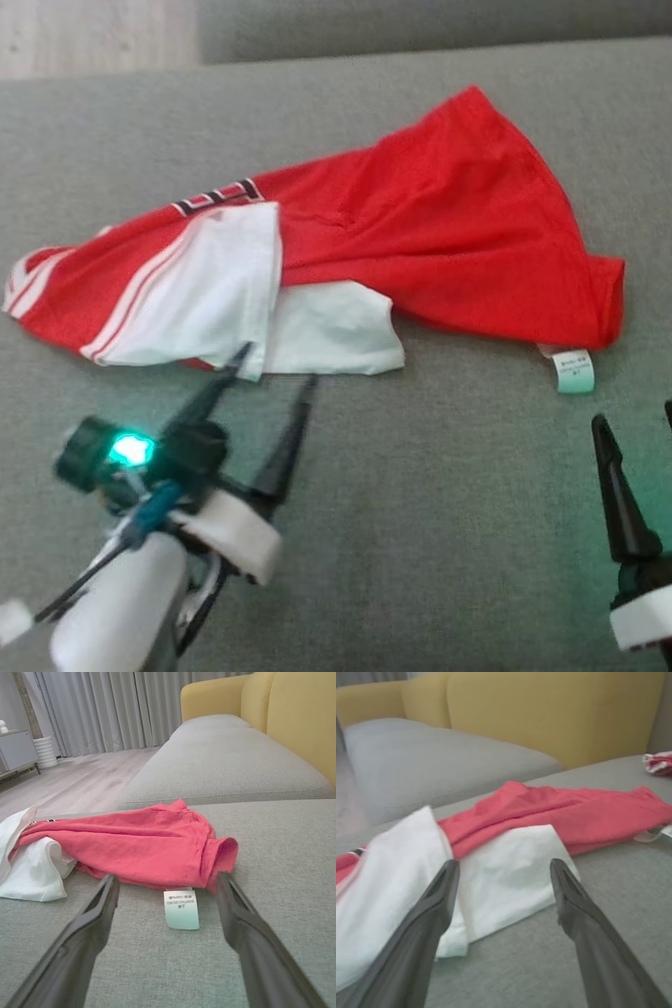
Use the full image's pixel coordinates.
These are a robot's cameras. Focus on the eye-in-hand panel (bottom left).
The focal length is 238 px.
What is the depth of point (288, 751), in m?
0.766
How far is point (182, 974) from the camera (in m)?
0.160
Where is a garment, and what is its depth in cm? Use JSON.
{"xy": [134, 842], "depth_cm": 24.6}
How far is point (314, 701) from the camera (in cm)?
70.5
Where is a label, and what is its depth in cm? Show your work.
Location: (181, 908)
Endpoints: (179, 889), (183, 929)
Size in pixels = √((183 - 179)² + (929 - 889)²) = 40 px
Physical size ≈ 3.1 cm
Depth = focal length · physical size / size in pixels = 238 · 3.1 / 40 = 18.4 cm
